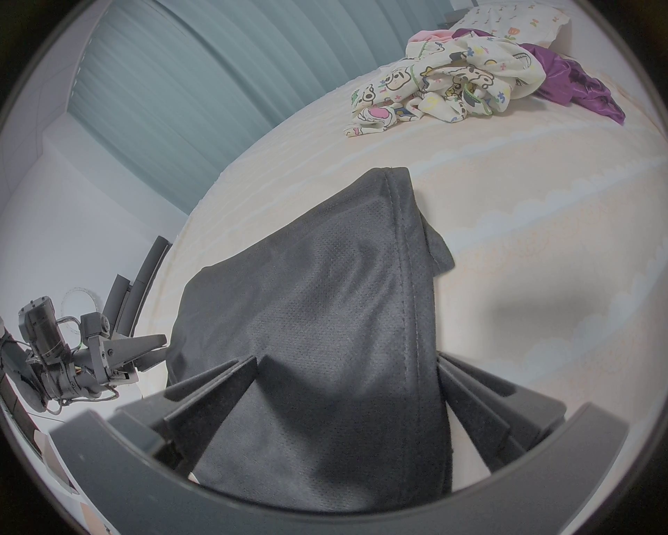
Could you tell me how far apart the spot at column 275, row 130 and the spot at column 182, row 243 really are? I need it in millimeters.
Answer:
746 millimeters
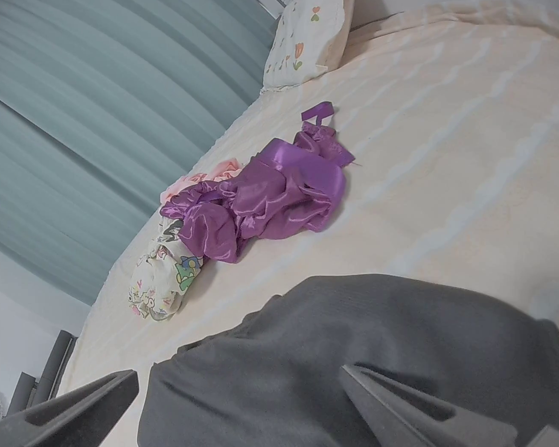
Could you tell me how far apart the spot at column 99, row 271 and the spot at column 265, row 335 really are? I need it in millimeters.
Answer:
2469 millimeters
